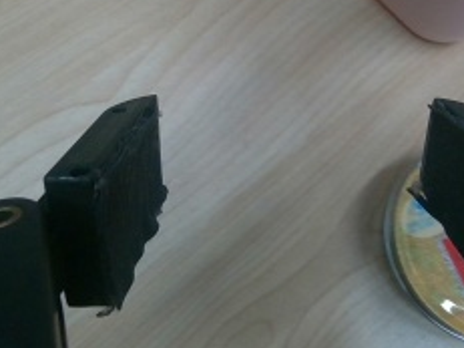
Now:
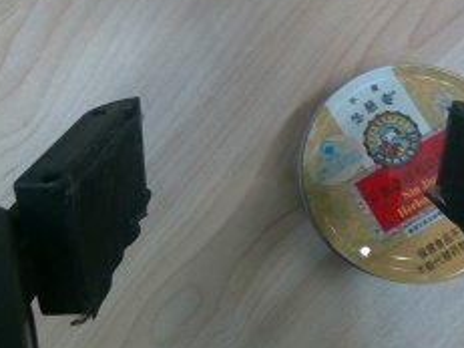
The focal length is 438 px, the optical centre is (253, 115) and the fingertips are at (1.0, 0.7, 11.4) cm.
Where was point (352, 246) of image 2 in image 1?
[435, 298]
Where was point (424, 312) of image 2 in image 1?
out of view
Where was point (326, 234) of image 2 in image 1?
[412, 283]
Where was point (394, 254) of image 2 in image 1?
out of view
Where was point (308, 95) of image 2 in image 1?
[393, 159]
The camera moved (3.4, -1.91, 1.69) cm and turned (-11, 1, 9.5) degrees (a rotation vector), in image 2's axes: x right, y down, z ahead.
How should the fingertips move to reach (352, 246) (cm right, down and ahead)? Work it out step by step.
In image 1: (435, 298)
Lens distortion: small
Without the rotation = (435, 298) rotated by (11, -1, -9.5) degrees = (436, 176)
Shift in x = 436 - 352 = 84 px
Pixels from centre = 436 - 253 = 183 px
Depth = (focal length * move right - pixels from centre * move ahead) / shift = (438 * 3.4 - 183 * 1.69) / 84 = (1489.2 - 309.27) / 84 = 1179.93 / 84 = 14.0 cm
Right of the camera = (x - centre x) * depth / focal length = (352 - 253) * 14.0 / 438 = 3.2 cm
Down from the camera = (y - centre y) * depth / focal length = (246 - 115) * 14.0 / 438 = 4.2 cm
Offset = (right, down, depth) - fingertips = (3.2, 4.2, 14.0) - (1.0, 0.7, 11.4) = (2.2, 3.5, 2.6) cm
Is that point where the fingertips would close? no
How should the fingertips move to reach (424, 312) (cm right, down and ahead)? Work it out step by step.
In image 1: out of view, so can't triangulate
Estimated depth ≈ 15.3 cm
Right of the camera ≈ 6.1 cm
Down from the camera ≈ 7.0 cm
Offset = (right, down, depth) - fingertips = (6.1, 7.0, 15.3) - (1.0, 0.7, 11.4) = (5.1, 6.3, 3.9) cm
Is that point where the fingertips would close? no
